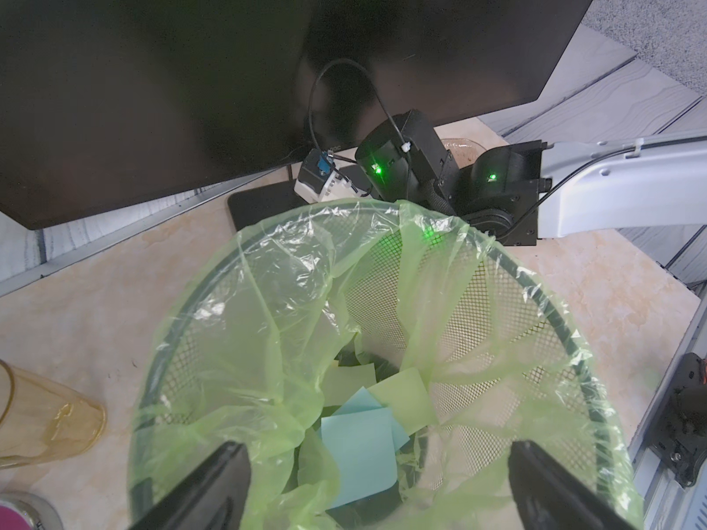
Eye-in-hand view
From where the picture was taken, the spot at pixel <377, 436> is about 29 cm away.
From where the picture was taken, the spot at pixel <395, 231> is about 20 cm away.
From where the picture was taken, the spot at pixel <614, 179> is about 21 cm away.
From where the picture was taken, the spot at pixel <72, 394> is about 31 cm away.
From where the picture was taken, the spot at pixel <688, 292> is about 53 cm away.
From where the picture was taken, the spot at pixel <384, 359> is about 36 cm away.
